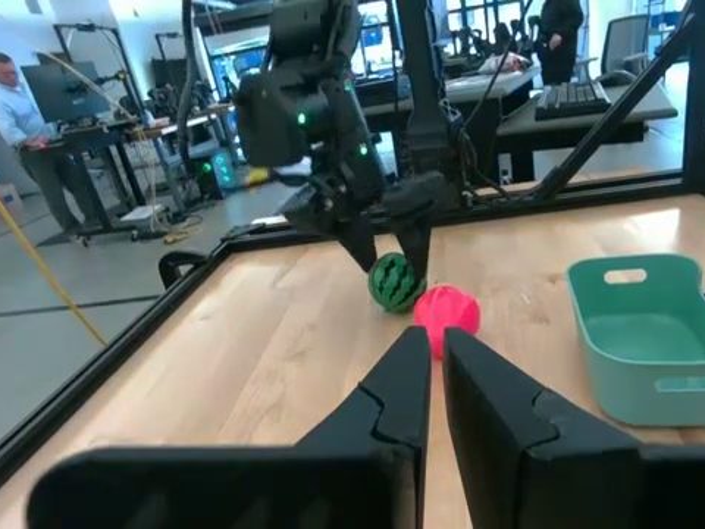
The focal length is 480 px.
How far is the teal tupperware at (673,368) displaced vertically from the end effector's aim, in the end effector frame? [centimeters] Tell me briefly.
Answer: About 9.8 cm down.
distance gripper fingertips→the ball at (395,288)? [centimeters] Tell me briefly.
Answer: 38.3 cm away.
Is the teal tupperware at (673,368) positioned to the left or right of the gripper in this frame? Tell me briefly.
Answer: Going by the photo, right.
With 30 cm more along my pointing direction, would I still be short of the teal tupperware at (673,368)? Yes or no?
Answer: No
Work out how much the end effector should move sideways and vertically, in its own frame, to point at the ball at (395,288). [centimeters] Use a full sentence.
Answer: It's 1.0 cm left and 13.2 cm down in the gripper's frame.
